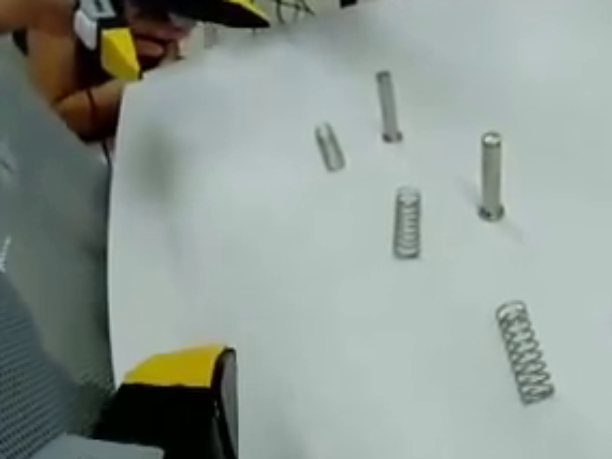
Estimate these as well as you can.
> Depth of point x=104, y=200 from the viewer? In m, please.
0.416
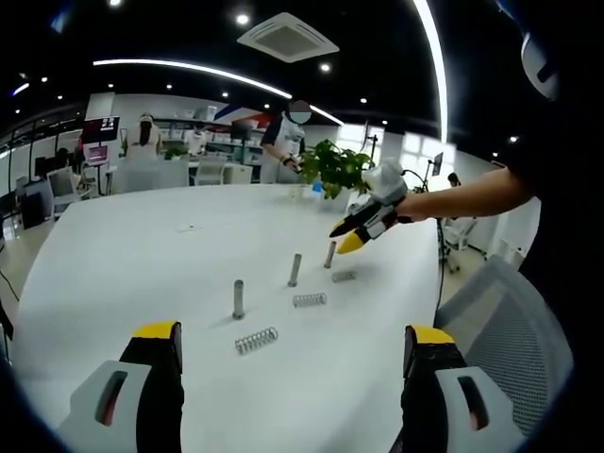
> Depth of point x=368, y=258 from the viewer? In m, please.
0.494
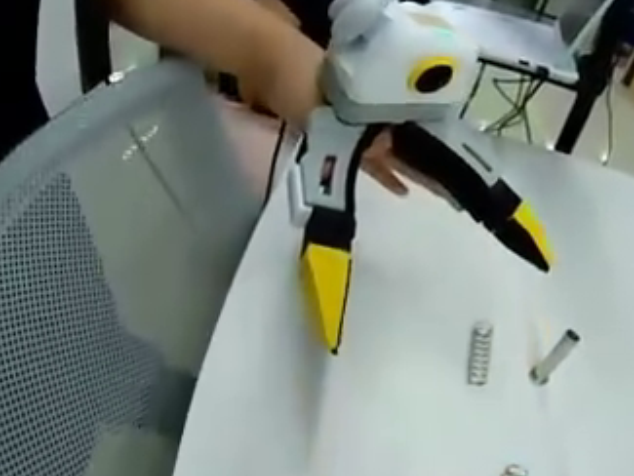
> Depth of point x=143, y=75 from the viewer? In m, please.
0.276
